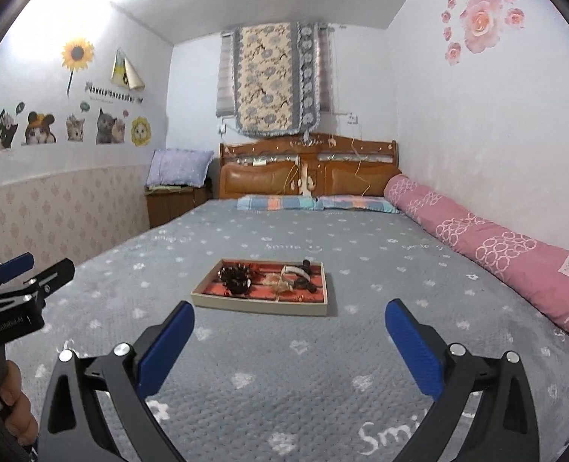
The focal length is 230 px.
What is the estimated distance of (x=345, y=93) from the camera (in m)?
1.992

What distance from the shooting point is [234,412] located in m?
0.251

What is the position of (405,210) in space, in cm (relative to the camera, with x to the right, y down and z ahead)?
(87.3, -14.9, 151.5)

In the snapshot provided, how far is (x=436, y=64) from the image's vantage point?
1058 millimetres

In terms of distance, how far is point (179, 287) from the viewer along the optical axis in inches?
23.80

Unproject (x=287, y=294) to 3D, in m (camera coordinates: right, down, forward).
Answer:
(0.007, 0.165, 0.592)

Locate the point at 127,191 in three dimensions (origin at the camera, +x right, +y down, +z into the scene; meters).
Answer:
(-1.449, -0.370, 1.768)

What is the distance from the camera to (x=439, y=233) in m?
0.993

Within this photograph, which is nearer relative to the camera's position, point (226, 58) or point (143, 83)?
point (143, 83)

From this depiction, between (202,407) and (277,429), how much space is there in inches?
4.46

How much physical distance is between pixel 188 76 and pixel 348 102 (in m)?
1.817

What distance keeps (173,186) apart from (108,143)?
0.780m

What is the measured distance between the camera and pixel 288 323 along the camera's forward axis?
477mm

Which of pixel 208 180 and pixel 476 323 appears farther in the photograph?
pixel 208 180

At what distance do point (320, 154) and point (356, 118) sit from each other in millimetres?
545

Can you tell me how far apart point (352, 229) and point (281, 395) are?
3.412 ft

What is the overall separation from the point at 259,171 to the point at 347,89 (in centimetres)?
124.7

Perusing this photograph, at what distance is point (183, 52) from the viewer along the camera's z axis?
1.995 m

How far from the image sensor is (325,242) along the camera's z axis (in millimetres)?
1021

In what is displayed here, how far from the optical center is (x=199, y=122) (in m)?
2.215

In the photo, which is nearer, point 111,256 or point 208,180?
point 111,256

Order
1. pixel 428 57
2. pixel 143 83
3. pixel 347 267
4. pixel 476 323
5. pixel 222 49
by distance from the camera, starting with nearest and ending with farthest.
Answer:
pixel 476 323 → pixel 347 267 → pixel 428 57 → pixel 143 83 → pixel 222 49

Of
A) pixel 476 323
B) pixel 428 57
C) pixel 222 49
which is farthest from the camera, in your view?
pixel 222 49
